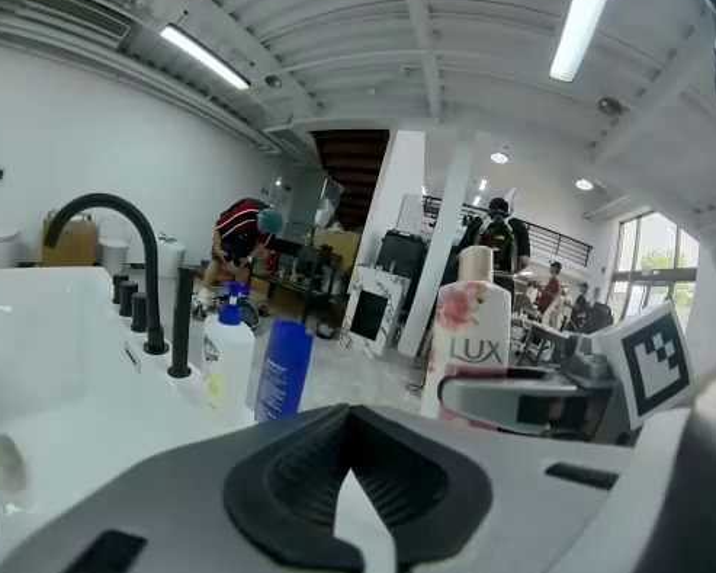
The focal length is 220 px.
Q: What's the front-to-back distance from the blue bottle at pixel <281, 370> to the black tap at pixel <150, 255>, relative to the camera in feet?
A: Estimated 0.3 feet.
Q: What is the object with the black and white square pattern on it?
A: It's a white tag with a printed marker, next to a gripper-like metal part.
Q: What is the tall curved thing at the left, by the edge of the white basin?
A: It's a black tap with a curved spout.
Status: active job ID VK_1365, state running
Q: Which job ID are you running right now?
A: VK_1365
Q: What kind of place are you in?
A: I'm in a large, bright indoor space with white walls, a high white ceiling and people in the background.
